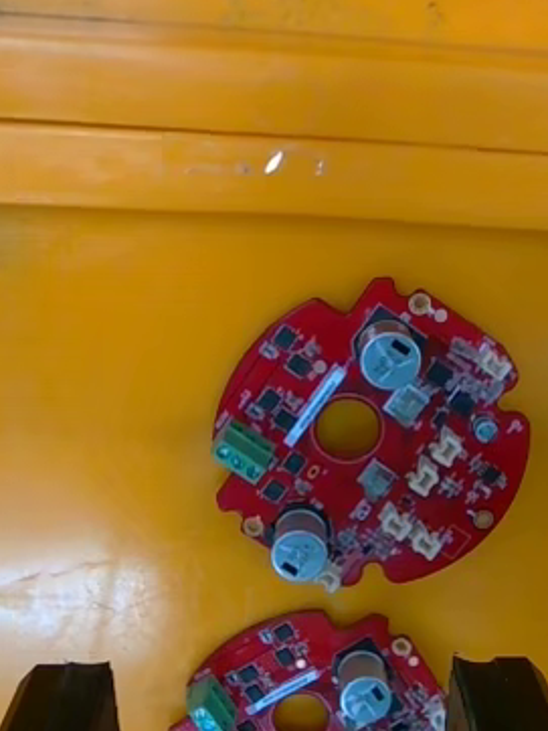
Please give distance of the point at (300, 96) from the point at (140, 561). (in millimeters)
Around 165 mm, point to point.

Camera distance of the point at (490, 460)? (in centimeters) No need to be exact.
I'd estimate 23 cm.

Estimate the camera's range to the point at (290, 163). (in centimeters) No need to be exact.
That's 15 cm.

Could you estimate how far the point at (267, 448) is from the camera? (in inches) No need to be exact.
Its depth is about 9 in.

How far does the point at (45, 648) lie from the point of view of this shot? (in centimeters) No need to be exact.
The point at (45, 648) sits about 27 cm away.

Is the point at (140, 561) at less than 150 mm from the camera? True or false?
false

